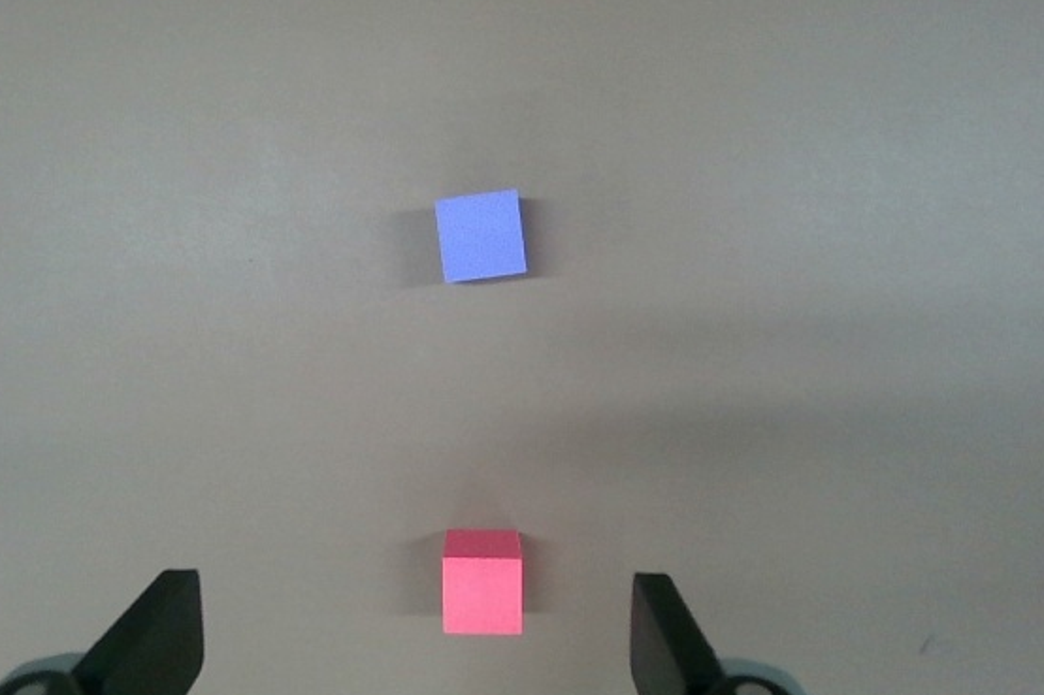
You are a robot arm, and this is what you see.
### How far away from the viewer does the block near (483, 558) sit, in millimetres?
Roughly 557 mm

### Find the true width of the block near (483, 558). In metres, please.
Roughly 0.059 m

